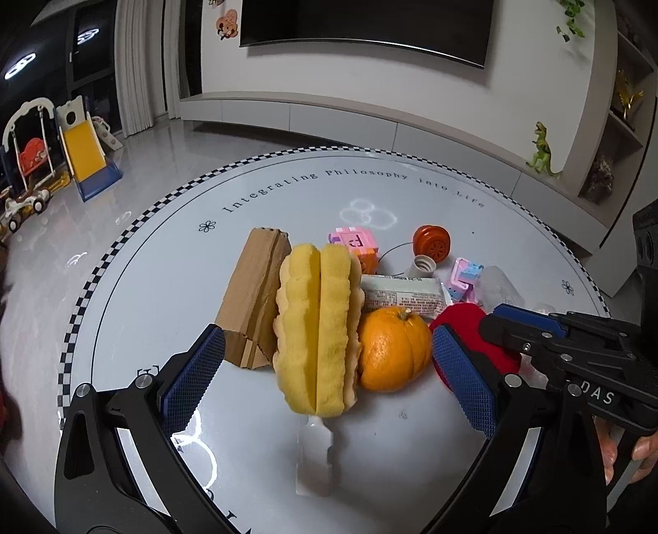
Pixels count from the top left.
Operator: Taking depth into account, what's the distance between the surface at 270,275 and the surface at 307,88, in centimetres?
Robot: 168.3 centimetres or so.
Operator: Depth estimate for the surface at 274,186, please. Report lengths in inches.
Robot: It's about 14.1 inches away.
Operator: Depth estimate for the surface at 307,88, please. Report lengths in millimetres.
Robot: Somewhere near 1380 millimetres.
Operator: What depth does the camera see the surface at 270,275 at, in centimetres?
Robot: About 16.2 centimetres.
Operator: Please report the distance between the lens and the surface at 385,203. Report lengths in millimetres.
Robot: Roughly 347 millimetres from the viewpoint.
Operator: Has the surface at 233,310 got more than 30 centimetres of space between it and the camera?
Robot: No.
